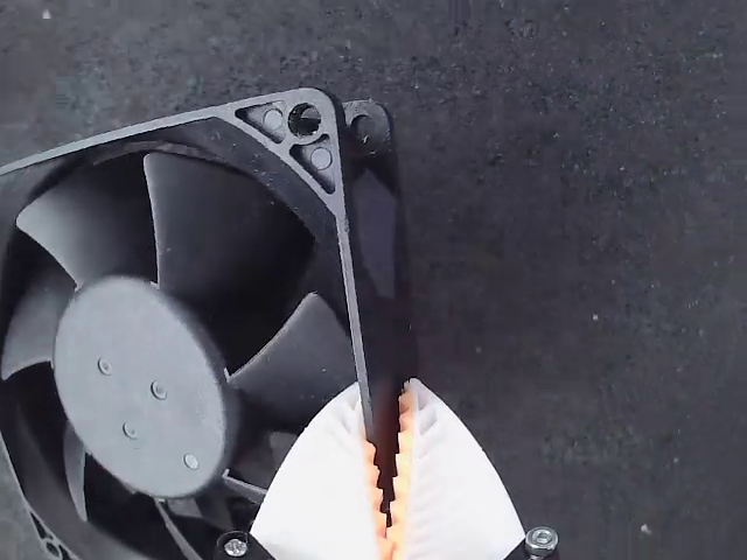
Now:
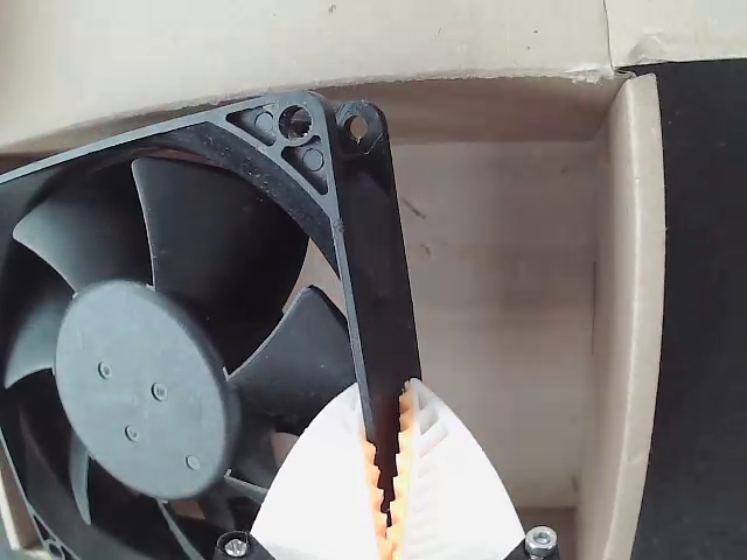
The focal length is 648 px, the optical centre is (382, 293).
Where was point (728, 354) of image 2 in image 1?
out of view
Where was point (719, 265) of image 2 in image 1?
out of view
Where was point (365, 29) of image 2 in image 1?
out of view
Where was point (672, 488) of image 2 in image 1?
out of view
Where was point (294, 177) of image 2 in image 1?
moved
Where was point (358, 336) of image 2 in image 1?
moved
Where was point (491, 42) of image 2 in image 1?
out of view
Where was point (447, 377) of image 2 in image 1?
out of view
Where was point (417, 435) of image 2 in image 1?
moved
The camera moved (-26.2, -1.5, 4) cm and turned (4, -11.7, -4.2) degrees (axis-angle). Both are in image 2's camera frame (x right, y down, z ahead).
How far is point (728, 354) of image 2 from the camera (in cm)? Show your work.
Same point in image 1: out of view, so can't triangulate
Depth ≈ 18.1 cm
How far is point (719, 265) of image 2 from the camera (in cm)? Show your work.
Same point in image 1: out of view, so can't triangulate
Depth ≈ 18.0 cm
